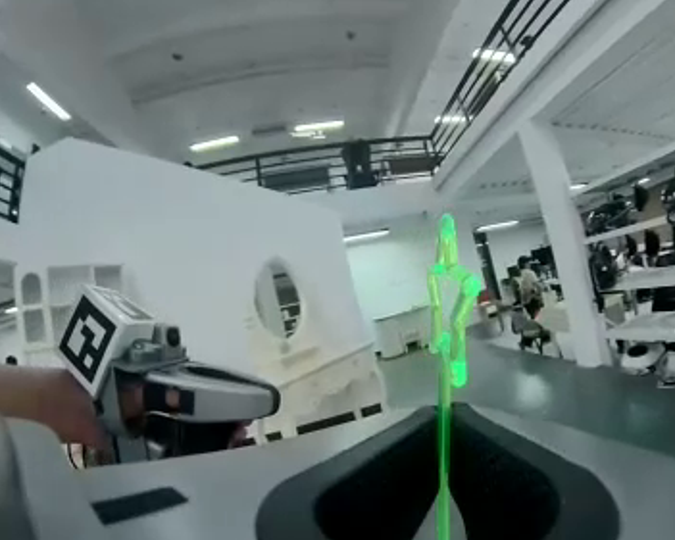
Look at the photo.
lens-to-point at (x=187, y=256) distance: 2.24 meters
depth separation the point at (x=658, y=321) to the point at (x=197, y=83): 3.94 meters
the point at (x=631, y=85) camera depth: 1.57 meters
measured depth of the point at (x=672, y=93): 1.45 meters
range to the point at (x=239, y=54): 4.75 meters
